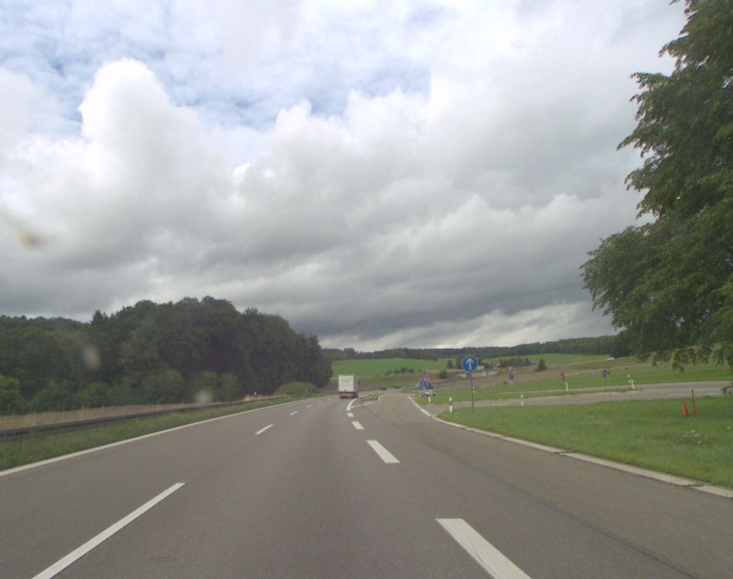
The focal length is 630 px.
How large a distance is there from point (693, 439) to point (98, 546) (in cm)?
1346

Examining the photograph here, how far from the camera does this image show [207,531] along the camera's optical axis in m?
6.36

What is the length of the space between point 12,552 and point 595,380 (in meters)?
81.7

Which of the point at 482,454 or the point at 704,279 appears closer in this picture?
the point at 482,454

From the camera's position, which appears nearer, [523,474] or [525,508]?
[525,508]

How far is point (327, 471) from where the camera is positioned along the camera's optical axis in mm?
11409

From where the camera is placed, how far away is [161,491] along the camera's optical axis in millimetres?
8966

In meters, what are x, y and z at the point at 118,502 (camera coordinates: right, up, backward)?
(-3.42, -2.86, -8.02)

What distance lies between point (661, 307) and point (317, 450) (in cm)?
1407

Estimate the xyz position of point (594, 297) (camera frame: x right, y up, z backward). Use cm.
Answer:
(815, -46, -2400)

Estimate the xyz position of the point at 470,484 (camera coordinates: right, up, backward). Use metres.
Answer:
(1.60, -3.04, -9.76)

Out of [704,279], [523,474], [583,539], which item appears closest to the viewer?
[583,539]

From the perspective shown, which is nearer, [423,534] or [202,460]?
[423,534]

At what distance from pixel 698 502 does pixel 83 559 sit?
7.25 meters

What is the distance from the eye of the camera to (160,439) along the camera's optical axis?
18951 mm

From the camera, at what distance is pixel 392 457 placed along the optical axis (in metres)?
13.7

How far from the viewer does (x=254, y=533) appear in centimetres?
629

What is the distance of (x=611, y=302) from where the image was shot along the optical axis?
86.0 ft

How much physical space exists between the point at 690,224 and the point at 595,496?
15739 millimetres

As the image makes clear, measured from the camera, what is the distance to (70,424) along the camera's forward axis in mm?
16808

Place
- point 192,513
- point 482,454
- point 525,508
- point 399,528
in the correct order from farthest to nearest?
point 482,454 → point 525,508 → point 192,513 → point 399,528

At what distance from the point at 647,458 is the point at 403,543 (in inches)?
301

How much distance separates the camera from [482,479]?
33.9ft
